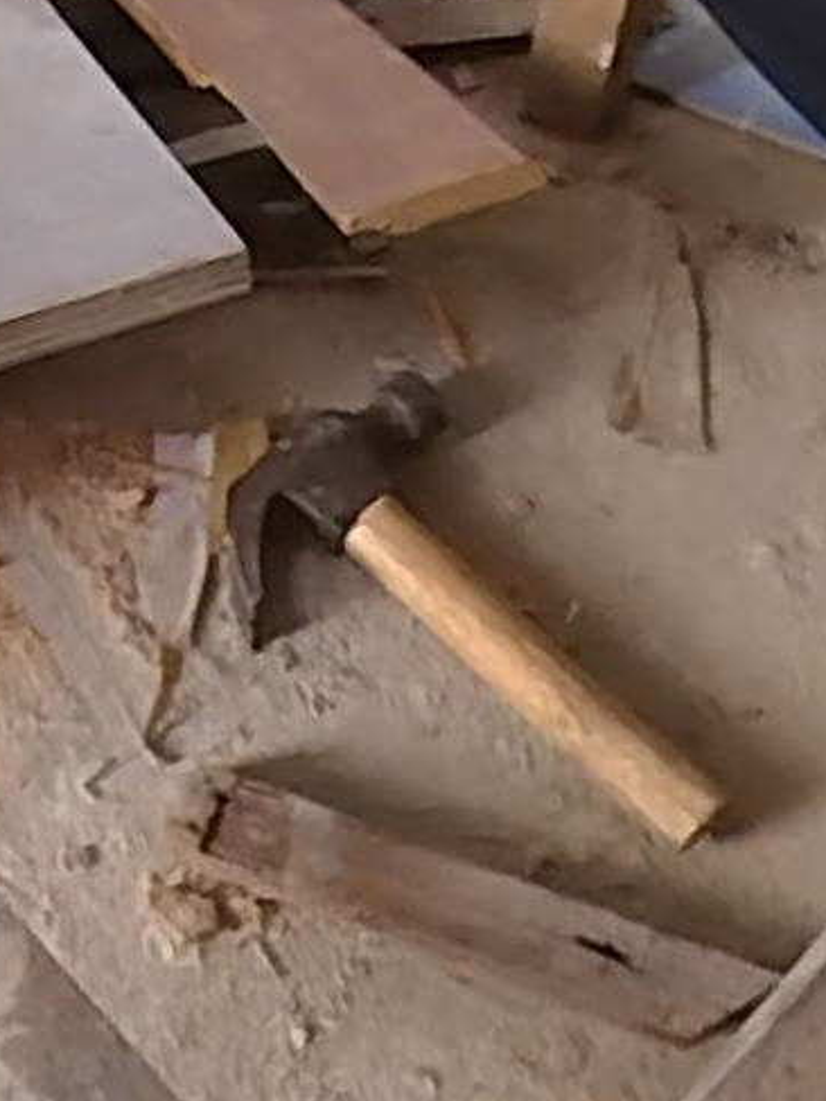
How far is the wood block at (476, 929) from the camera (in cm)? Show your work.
Endpoints: (185, 809), (746, 1016)
Real size ≈ 20.4 cm
Apparent size = √((746 − 185)² + (1016 − 809)²) = 598 px
Focal length ≈ 1540 px
Distance = focal length × real size / apparent size = 1540 × 20.4 / 598 = 52.5 cm
